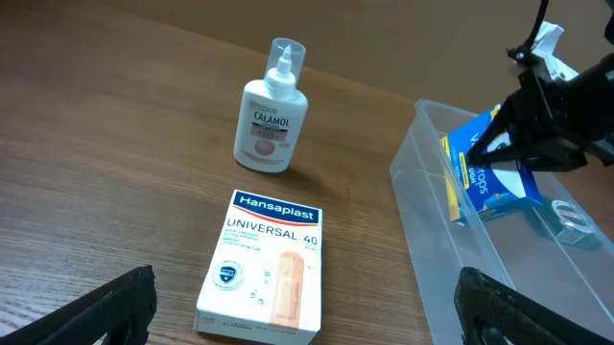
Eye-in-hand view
Query: Range to pixel column 500, row 71? Answer in m.
Result: 0.574 m
Query: Distance, pixel column 458, row 61 to pixel column 593, row 18? Answer in m.
Result: 0.209 m
Query: Which sits further from the lens, pixel column 458, row 61 or pixel column 201, row 191?
Result: pixel column 458, row 61
Query: Can you see whether pixel column 593, row 18 or pixel column 212, row 102 is farther from the camera?
Result: pixel column 593, row 18
Query: Depth reading at pixel column 270, row 323? Answer in m.
Result: 0.197 m
Query: Depth reading at pixel column 492, row 134? Answer in m.
Result: 0.315 m
